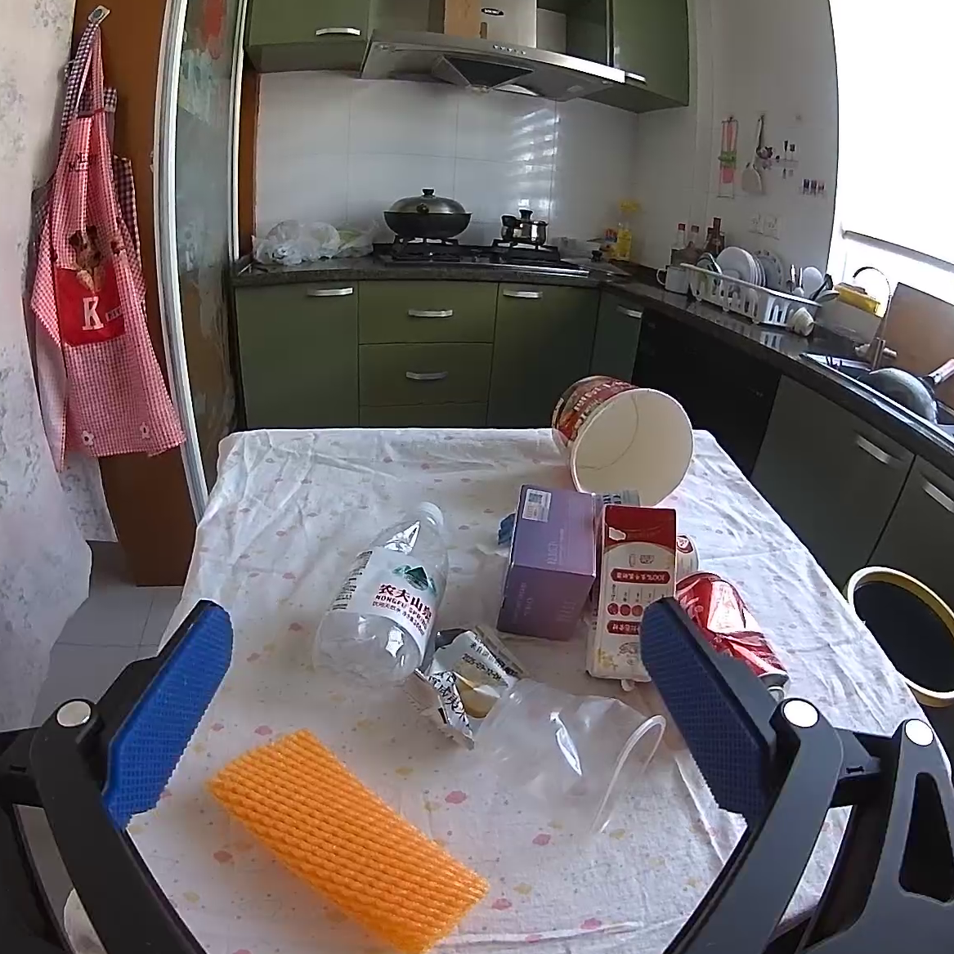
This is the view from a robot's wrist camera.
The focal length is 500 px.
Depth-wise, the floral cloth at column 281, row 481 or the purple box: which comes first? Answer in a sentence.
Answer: Of the floral cloth at column 281, row 481 and the purple box, the shallower in depth is the purple box.
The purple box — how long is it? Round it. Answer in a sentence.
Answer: At its longest, the purple box measures roughly 11 cm.
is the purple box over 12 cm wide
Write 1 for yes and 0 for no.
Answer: 0
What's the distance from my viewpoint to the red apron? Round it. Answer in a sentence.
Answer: The estimated depth of the red apron from the camera is 91 cm.
